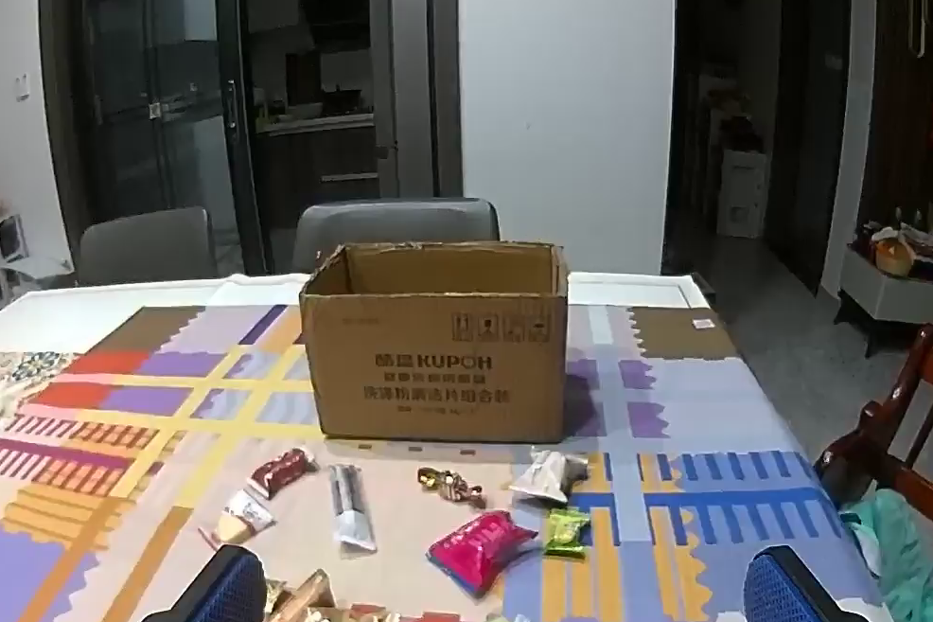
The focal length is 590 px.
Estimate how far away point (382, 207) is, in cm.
98.7
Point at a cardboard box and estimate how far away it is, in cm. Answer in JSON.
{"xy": [426, 341], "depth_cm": 49.4}
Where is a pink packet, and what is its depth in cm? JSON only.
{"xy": [473, 554], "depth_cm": 40.2}
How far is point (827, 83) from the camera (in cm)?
247.5
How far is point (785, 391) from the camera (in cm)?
199.0
